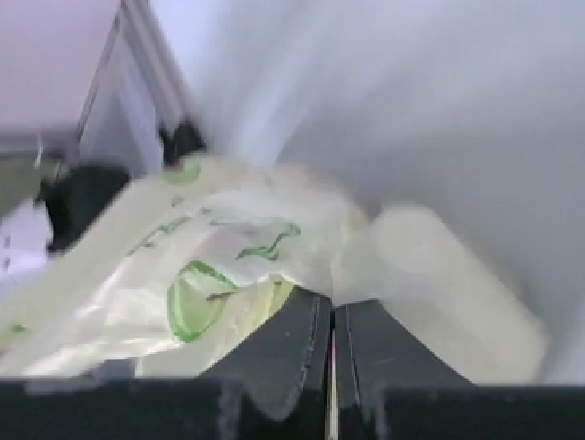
Prompt: Could you work out the distance between the spot at column 236, row 107 and the spot at column 386, row 69?
a: 13.9 inches b: 7.7 inches
Response: b

Prompt: the depth at the spot at column 192, row 99?
a: 25.7 inches b: 14.9 inches c: 8.6 inches d: 5.0 inches
Response: a

Prompt: Do you think the spot at column 579, row 369 or the spot at column 386, row 69 is closer to the camera?
a: the spot at column 579, row 369 b: the spot at column 386, row 69
Response: a

Prompt: Let me know the depth of the spot at column 273, row 431.
a: 1.3 inches b: 0.9 inches c: 1.8 inches
Response: c

Prompt: Give me the depth of the spot at column 192, row 0.
a: 54.8 inches b: 11.4 inches c: 5.2 inches d: 25.0 inches
Response: d

Prompt: Which is further into the scene, the spot at column 236, row 107 or the spot at column 125, row 437?
a: the spot at column 125, row 437 b: the spot at column 236, row 107
Response: b

Prompt: I want to know how far the spot at column 125, row 437 is from the spot at column 273, row 431.
a: 0.6 inches b: 1.2 inches
Response: a

